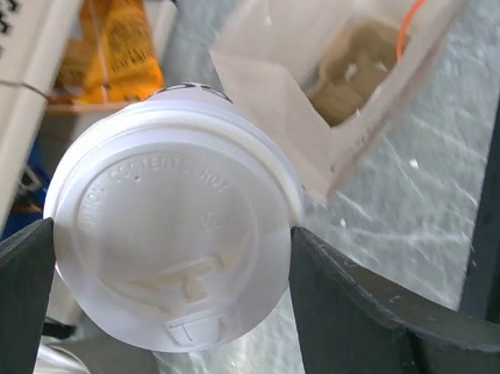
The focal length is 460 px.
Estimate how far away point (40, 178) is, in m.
0.552
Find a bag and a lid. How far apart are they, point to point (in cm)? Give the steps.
Bag: pixel (369, 52), depth ≈ 55.5 cm
Lid: pixel (170, 225), depth ≈ 14.6 cm
Difference across the image ≈ 28.2 cm
Depth difference = 55.5 - 14.6 = 40.9 cm
Straight-line distance = √(difference across the image² + depth difference²) = √(28.2² + 40.9²) = 49.7 cm
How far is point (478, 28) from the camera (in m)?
0.542
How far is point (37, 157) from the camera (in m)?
0.576
